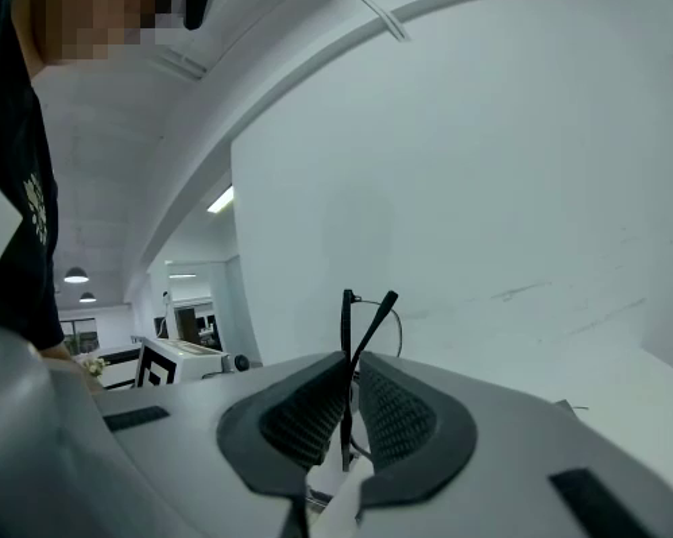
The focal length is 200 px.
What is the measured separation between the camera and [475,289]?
458 mm

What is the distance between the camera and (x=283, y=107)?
0.783 m

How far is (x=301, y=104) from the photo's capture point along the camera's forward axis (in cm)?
72.6

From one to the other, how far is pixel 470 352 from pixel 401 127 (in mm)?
694

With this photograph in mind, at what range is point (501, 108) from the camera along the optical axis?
362 millimetres

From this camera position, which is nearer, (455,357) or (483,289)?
(483,289)

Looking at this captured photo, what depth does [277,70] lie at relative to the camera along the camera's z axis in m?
0.738

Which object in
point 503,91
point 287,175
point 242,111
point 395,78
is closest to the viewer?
point 503,91

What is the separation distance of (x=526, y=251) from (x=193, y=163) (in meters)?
1.863

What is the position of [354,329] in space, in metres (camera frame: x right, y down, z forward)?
(0.056, 0.200, 0.656)

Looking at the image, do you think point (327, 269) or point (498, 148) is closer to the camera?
point (498, 148)

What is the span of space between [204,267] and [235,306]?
46.92 inches

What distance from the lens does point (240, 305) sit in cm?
438.0

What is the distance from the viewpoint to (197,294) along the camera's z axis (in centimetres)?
432.0

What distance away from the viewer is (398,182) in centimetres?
54.6

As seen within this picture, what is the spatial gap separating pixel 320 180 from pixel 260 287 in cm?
53.0

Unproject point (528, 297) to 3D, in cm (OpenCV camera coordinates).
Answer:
(47.4, 8.1, 38.5)
